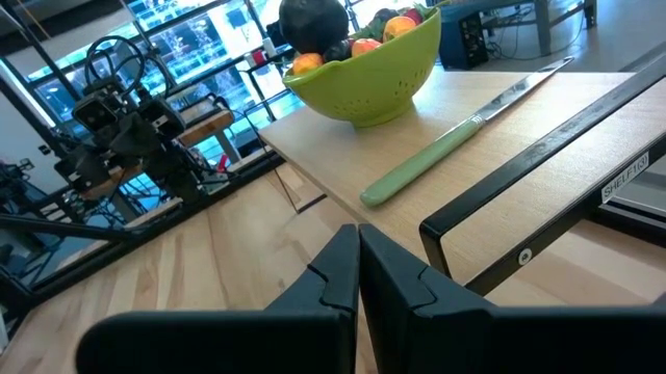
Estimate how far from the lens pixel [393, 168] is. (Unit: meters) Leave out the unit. 0.23
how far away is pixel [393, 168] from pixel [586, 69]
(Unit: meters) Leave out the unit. 2.94
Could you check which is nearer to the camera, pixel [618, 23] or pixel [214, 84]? pixel [618, 23]
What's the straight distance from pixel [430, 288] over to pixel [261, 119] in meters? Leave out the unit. 4.56
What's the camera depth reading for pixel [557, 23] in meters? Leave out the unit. 2.74
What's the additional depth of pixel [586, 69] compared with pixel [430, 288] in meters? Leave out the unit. 2.34
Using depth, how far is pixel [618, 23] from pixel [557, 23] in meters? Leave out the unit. 0.60
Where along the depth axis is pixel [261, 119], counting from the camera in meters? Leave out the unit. 4.44
